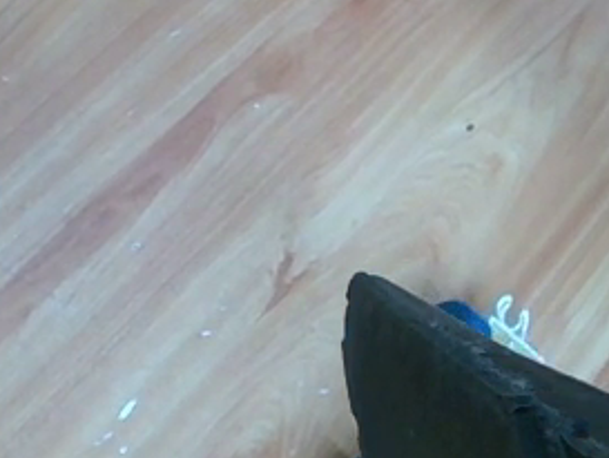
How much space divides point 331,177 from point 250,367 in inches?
3.01

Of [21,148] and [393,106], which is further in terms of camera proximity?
[393,106]

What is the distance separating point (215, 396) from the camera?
13.40 inches

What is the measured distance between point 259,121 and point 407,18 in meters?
0.080

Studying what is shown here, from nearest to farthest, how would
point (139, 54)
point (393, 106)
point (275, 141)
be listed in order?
1. point (139, 54)
2. point (275, 141)
3. point (393, 106)

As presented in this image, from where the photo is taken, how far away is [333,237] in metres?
0.369

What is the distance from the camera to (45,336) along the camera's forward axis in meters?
0.304

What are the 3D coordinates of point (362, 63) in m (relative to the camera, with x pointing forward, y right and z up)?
(0.378, 0.020, 0.063)

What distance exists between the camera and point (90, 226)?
1.026 ft

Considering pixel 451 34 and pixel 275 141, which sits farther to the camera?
pixel 451 34

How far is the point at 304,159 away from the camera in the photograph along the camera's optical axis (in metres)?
0.362

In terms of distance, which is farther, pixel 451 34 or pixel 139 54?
pixel 451 34

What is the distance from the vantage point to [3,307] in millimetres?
296

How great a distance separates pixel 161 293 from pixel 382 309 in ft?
0.654

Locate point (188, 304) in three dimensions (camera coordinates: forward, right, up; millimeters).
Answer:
(334, -40, -26)

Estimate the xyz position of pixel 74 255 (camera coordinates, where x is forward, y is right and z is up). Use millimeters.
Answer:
(310, -75, -9)

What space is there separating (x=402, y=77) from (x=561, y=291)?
0.118m

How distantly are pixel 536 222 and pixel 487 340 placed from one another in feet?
1.024

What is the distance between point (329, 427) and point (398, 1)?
16.4 centimetres

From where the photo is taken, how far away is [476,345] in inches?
4.79

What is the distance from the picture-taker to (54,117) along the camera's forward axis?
30.5 cm

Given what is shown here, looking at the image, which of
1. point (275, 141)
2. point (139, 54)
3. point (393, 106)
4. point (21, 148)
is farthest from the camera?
point (393, 106)

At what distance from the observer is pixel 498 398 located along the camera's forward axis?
10.5 centimetres
